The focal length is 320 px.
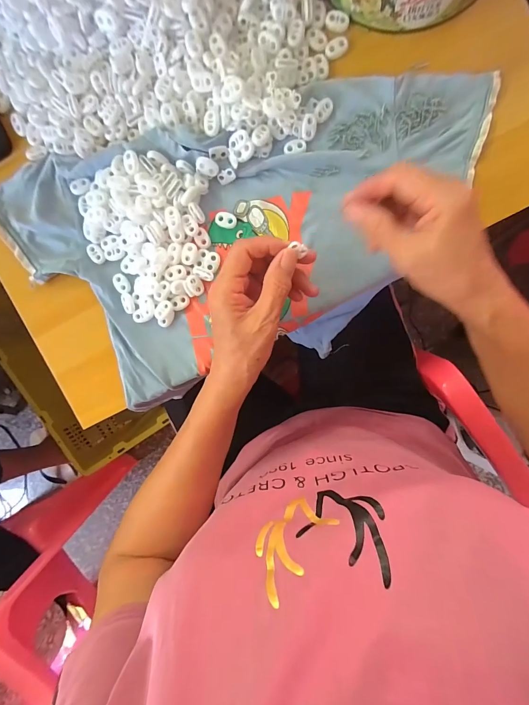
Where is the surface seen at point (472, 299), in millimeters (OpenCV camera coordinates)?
(158, -40, 243)

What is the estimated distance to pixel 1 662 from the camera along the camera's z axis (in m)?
0.469

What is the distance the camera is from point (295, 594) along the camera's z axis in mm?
168

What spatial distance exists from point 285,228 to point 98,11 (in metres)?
0.254

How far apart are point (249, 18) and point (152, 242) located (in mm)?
232

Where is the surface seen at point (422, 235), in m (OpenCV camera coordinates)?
(0.116, -0.086, 0.234)

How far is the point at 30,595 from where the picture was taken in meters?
0.537

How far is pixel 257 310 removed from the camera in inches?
10.14

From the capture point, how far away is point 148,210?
0.315 m

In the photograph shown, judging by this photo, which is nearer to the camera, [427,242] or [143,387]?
[427,242]

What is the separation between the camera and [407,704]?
0.127 m

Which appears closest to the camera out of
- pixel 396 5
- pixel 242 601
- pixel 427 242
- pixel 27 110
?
pixel 242 601

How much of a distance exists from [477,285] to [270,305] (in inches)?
6.04

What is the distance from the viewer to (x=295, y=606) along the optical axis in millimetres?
163

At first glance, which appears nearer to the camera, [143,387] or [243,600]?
[243,600]

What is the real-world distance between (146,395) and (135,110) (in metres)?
0.297

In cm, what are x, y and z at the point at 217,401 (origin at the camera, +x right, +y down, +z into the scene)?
(-4.2, 4.4, 28.7)

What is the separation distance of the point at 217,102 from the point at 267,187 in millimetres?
88

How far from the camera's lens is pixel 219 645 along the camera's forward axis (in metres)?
0.160

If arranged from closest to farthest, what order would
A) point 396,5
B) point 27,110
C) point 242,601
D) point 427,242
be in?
point 242,601 → point 427,242 → point 396,5 → point 27,110

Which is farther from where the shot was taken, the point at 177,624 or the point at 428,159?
the point at 428,159

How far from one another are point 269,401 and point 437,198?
1.235ft

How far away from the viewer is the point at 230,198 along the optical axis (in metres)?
0.333
